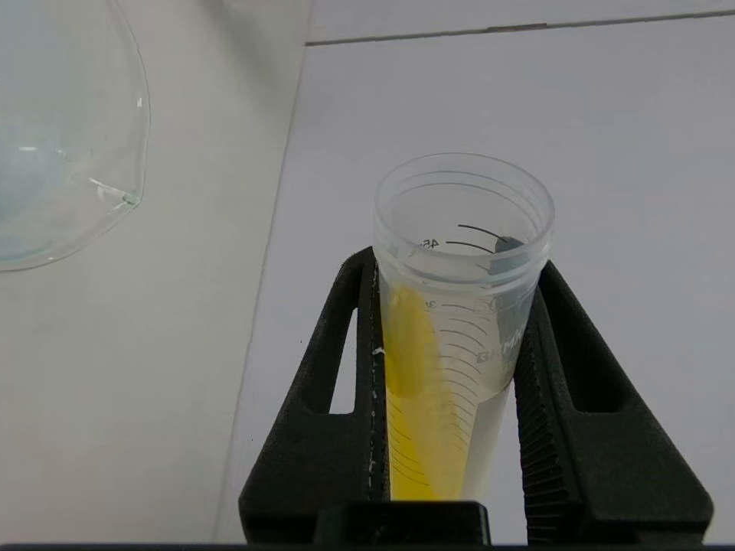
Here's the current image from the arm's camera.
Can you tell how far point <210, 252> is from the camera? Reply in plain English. Relative to the camera, point <210, 252> sits at a depth of 0.327 metres.
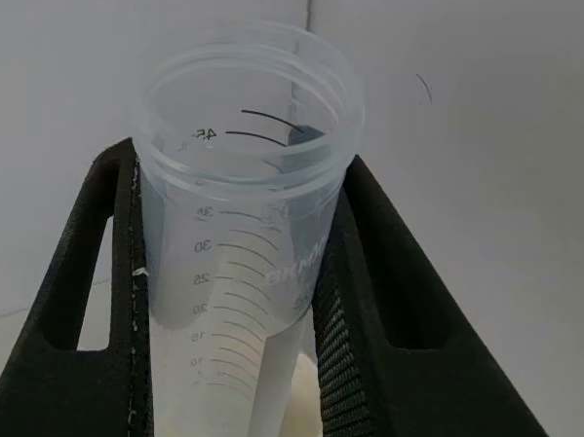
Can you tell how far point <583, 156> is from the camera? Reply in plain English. Relative to the camera, point <583, 156> sits at a depth of 0.251 metres.
